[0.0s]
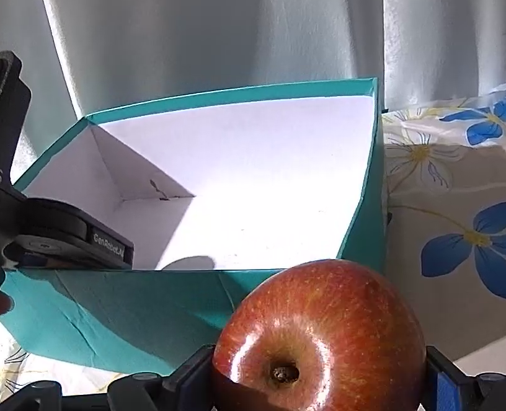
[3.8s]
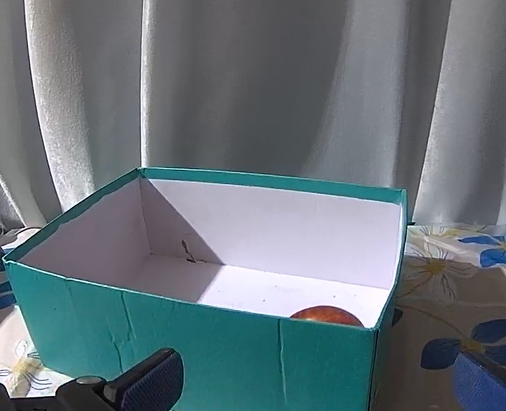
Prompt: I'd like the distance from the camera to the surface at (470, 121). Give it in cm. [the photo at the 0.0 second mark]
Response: 44.7 centimetres

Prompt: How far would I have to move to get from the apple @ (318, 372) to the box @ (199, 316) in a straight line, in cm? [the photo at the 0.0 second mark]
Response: 13.1 centimetres

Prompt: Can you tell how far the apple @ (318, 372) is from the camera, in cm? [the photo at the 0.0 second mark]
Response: 10.3 centimetres

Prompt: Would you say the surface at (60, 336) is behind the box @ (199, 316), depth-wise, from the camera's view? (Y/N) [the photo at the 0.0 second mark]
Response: Y

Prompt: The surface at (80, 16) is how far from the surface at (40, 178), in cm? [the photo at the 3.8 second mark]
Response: 23.7 centimetres

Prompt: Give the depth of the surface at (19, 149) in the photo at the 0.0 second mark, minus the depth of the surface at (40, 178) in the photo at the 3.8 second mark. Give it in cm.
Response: -11.2 centimetres

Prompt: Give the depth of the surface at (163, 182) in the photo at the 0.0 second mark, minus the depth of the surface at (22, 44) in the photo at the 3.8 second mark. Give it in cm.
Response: -7.5 centimetres

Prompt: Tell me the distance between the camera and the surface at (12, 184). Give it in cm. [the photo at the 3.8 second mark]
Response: 58.0 centimetres

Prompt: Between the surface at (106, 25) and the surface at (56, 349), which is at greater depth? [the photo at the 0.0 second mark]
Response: the surface at (106, 25)

